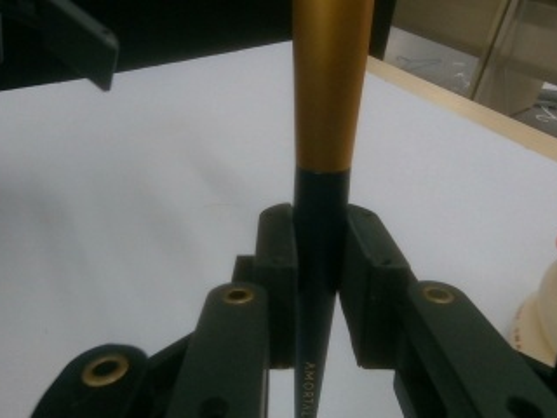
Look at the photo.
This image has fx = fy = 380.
<question>Looking at this photo, what's the depth of the brush at pixel (329, 96) in cm? A rough figure will do. Format: JSON</question>
<answer>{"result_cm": 7}</answer>
<question>In terms of distance to the camera, which is greater: pixel (538, 244) or pixel (261, 84)? Format: JSON</question>
<answer>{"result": "pixel (261, 84)"}</answer>
<question>Tell me how far it is between pixel (536, 305) and the brush at pixel (329, 96). (Unit: cm) A rough figure will do. Format: JSON</question>
<answer>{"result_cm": 18}</answer>
<question>Checking: how far is pixel (75, 53) from my camera right now in cm? A rough figure will do. Format: JSON</question>
<answer>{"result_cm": 17}</answer>
<question>Pixel (430, 391) or pixel (536, 305): which one is farther away from the camera? Format: JSON</question>
<answer>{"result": "pixel (536, 305)"}</answer>
<question>please estimate depth for pixel (329, 49)
(Unit: cm) A rough figure will do. Format: JSON</question>
<answer>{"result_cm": 7}</answer>
<question>What's the spatial distance between pixel (261, 84) and pixel (329, 49) in cm? A rough figure will do. Format: JSON</question>
<answer>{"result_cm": 43}</answer>
